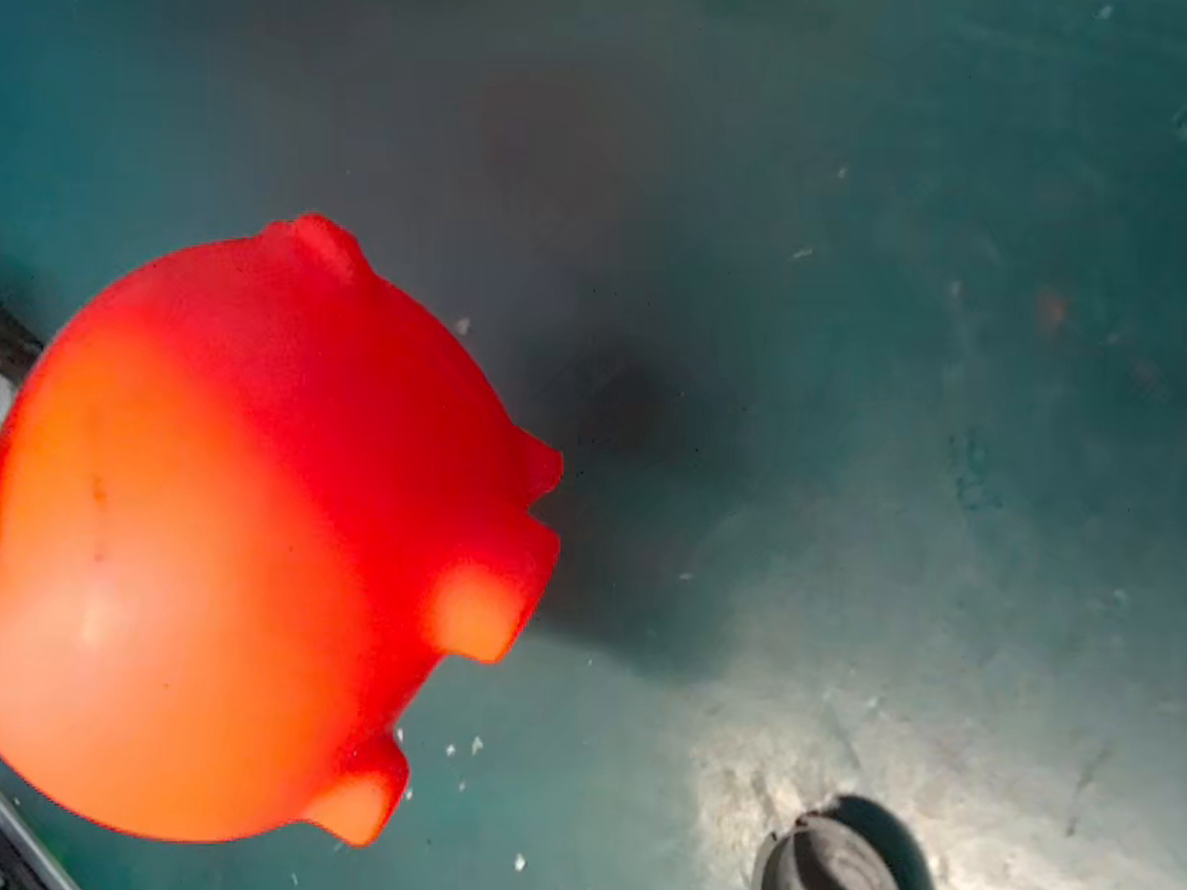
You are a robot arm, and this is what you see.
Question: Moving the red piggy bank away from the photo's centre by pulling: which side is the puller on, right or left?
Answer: left

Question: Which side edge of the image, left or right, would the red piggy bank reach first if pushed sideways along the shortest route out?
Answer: left

